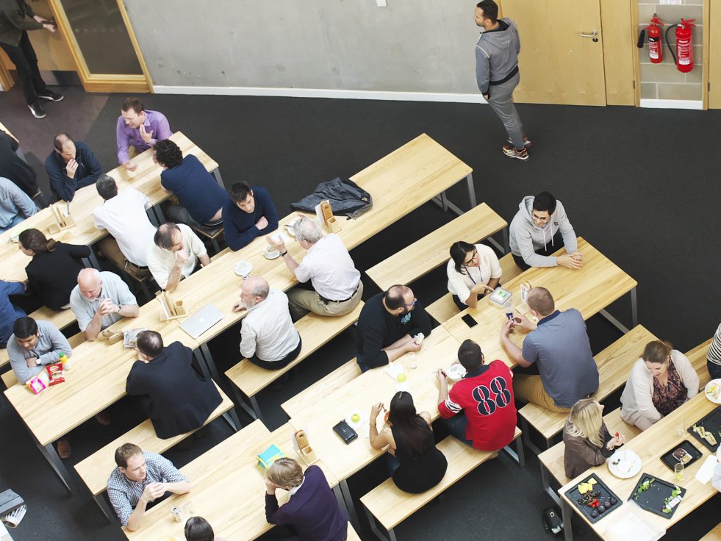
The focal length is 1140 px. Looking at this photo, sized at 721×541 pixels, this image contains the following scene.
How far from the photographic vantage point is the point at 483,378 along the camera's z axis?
6.74 meters

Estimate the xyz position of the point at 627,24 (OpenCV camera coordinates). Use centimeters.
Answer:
(228, -210, 955)

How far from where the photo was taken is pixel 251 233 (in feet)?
27.8

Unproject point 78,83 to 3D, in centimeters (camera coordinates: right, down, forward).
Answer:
(-277, -186, 1173)

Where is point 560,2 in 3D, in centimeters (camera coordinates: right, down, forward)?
(171, -228, 958)

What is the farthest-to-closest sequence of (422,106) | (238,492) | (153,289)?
1. (422,106)
2. (153,289)
3. (238,492)

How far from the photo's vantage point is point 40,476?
8.07m

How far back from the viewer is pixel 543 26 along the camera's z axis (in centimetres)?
979

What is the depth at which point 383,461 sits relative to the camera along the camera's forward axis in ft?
24.7

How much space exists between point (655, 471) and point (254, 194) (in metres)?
3.69

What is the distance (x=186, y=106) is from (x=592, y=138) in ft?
13.0

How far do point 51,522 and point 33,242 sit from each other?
1894 mm

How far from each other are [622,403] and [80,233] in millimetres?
4291

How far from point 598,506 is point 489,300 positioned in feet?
5.77

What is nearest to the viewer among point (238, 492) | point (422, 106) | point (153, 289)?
point (238, 492)

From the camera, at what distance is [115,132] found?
35.8 ft

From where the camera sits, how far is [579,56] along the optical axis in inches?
388

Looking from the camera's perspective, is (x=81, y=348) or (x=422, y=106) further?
(x=422, y=106)

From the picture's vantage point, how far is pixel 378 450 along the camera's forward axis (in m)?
6.90

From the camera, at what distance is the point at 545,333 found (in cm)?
686

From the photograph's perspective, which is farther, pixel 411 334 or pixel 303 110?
pixel 303 110

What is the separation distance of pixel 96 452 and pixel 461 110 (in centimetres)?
472

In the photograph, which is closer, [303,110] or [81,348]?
[81,348]
